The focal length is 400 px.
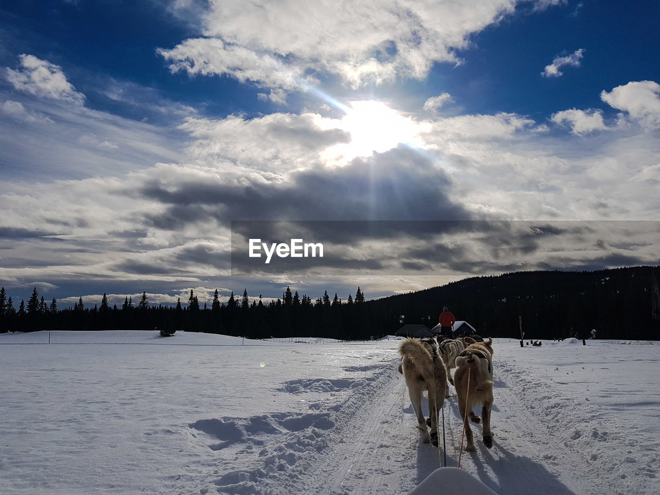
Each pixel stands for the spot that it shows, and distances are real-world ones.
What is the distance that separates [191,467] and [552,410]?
6.36 meters

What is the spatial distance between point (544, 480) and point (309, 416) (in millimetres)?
3878

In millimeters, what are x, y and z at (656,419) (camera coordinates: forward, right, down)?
(6315, 5147, 2727)

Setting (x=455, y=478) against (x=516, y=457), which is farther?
(x=516, y=457)

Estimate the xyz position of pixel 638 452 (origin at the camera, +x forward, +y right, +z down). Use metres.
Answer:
(4.94, 3.80, 2.54)

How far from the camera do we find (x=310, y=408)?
7848 mm

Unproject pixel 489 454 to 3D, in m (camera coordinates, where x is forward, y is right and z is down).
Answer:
(5.30, 2.11, 2.76)

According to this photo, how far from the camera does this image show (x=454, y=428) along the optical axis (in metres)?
6.62

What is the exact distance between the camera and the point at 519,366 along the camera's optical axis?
1499 cm

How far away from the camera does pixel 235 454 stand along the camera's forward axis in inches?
210

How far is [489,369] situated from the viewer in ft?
20.1

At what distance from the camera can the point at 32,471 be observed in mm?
4507

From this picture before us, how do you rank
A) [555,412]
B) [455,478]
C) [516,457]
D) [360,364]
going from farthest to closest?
[360,364]
[555,412]
[516,457]
[455,478]

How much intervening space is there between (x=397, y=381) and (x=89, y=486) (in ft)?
30.9

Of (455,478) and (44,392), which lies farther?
(44,392)

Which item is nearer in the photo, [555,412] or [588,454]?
[588,454]

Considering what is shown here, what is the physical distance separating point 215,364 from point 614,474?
49.3 feet

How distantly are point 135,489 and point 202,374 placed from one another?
9203 millimetres

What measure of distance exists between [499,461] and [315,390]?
226 inches

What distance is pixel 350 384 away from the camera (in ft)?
36.2

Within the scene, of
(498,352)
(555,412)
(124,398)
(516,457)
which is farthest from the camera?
(498,352)

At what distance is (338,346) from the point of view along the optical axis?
33.5m

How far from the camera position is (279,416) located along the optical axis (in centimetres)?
725
